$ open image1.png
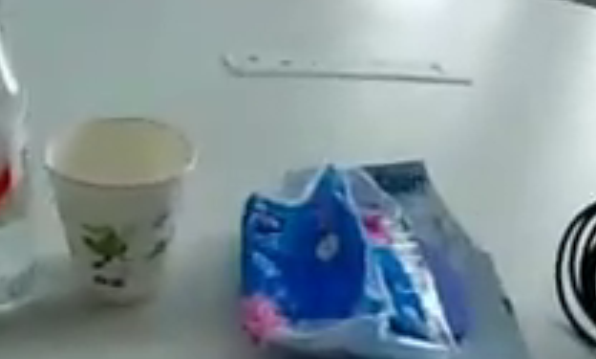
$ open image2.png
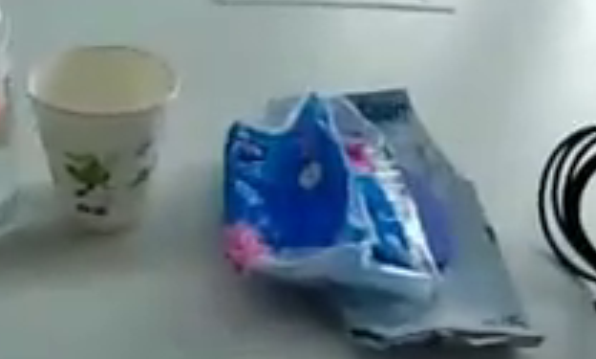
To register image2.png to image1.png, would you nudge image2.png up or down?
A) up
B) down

B

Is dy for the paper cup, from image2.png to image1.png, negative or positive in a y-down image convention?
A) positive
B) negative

A

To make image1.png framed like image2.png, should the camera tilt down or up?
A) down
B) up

A

